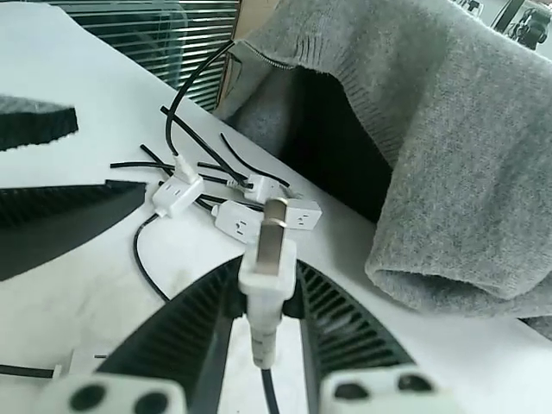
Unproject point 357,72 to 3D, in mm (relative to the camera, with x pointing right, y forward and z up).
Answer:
(78, 407, 141)

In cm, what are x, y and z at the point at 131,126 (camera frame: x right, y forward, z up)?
(-17.6, 45.3, 9.4)

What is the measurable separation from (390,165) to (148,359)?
0.419 meters

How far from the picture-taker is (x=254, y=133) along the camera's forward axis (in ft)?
1.852

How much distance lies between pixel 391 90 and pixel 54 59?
0.418 metres

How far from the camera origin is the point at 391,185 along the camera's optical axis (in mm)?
363

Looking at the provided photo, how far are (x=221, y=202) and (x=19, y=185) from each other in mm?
179

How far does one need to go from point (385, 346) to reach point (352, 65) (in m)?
0.367

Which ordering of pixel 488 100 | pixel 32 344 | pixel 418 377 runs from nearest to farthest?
pixel 418 377
pixel 32 344
pixel 488 100

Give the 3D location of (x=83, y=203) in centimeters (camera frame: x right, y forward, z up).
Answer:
(-6.5, 12.7, 0.1)

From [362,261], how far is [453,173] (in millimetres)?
146

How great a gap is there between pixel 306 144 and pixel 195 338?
1.599ft

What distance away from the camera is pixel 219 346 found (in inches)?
3.87

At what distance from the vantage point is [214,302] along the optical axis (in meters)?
0.107

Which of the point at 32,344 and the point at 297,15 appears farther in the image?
the point at 297,15

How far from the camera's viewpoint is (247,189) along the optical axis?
384 millimetres

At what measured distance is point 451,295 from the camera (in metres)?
0.366

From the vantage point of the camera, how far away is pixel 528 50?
298 millimetres

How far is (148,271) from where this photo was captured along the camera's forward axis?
32.6 centimetres

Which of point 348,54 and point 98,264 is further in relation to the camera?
point 348,54

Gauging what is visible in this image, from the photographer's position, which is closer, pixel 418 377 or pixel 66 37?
pixel 418 377

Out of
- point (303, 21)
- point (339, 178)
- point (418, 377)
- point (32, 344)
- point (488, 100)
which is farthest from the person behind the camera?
point (339, 178)

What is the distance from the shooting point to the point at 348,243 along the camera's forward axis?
0.442 m
